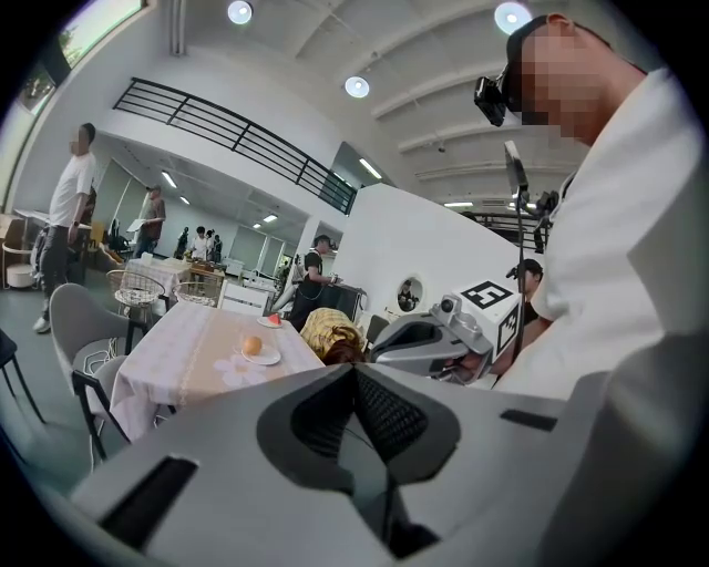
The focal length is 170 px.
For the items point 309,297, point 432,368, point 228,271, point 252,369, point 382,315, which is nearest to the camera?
point 432,368

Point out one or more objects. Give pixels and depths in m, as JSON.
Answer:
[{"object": "orange food", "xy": [253, 347], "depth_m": 0.555}]

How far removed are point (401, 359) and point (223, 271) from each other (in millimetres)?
4646

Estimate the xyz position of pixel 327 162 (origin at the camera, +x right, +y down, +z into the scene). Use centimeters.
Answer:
(-68.5, -309.3, 371.8)

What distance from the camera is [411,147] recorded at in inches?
172.21

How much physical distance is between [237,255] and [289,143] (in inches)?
197.92

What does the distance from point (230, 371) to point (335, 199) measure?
4275 millimetres

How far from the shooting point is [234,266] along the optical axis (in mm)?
5986

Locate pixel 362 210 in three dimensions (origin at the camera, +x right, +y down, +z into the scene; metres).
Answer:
(0.207, -1.728, 3.826)

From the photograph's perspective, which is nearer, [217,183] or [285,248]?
[217,183]

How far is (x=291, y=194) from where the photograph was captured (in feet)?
10.668

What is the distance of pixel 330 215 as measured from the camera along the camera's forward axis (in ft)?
13.151

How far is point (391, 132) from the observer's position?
4161 mm

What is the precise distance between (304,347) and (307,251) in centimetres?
332.5

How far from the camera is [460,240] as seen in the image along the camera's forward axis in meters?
2.168

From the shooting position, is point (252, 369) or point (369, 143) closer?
point (252, 369)

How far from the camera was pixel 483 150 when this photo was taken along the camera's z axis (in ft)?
11.208

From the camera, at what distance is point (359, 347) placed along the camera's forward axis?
3.490ft
